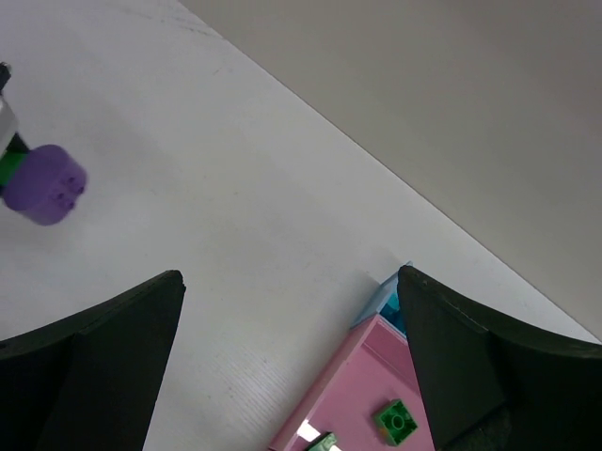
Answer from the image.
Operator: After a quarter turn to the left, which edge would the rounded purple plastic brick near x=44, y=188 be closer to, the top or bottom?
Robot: bottom
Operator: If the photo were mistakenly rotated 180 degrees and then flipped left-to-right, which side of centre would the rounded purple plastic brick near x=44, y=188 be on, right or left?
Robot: left
